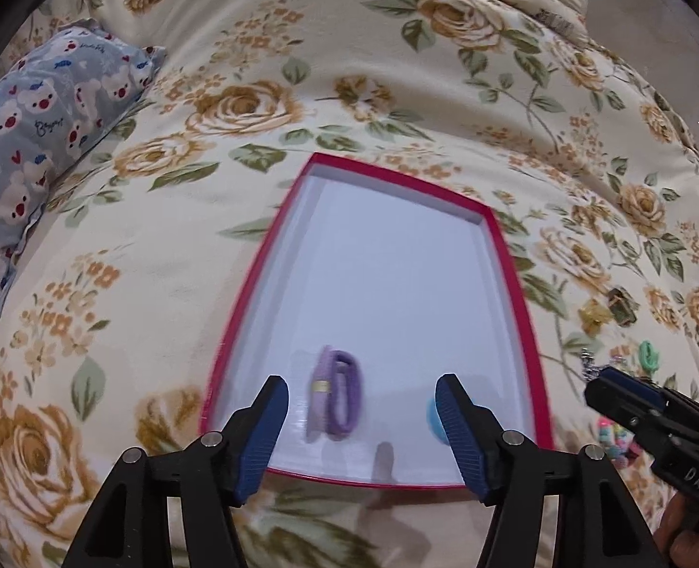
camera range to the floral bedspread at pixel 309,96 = 15.9 in.
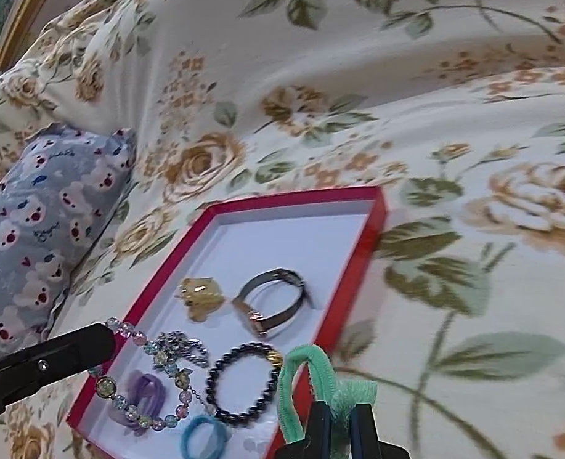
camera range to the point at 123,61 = 27.3 in.
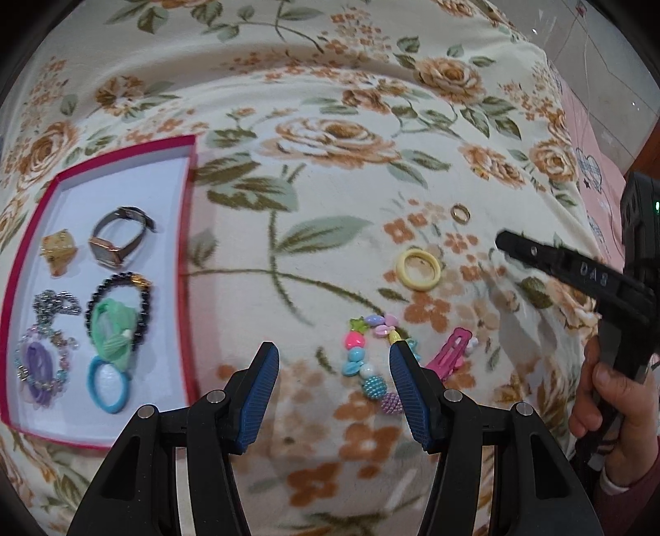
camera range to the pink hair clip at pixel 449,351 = 6.2 in.
